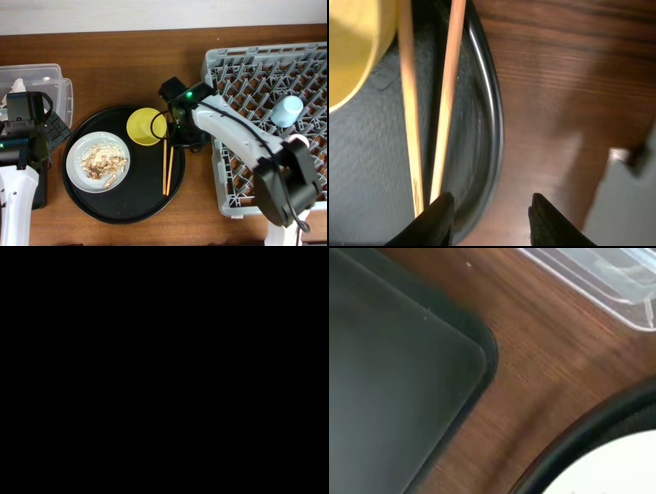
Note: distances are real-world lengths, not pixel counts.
So how far is pixel (566, 265) from pixel (399, 380)? Reply in plain English.
=> Roughly 12.2cm in a straight line.
How far into the scene is pixel (332, 248), counting from the camera? Reply in plain English.
=> Somewhere near 31.0cm.
Is the camera more than 50cm away from pixel (377, 315)? Reply YES or NO.
=> NO
How far off is pixel (399, 380) from whoever took this picture? Reply in plain English.
=> Depth: 30.0cm.
Please tell me the depth of pixel (513, 470) as seen from the camera. Reply in plain English.
=> 29.1cm or so.
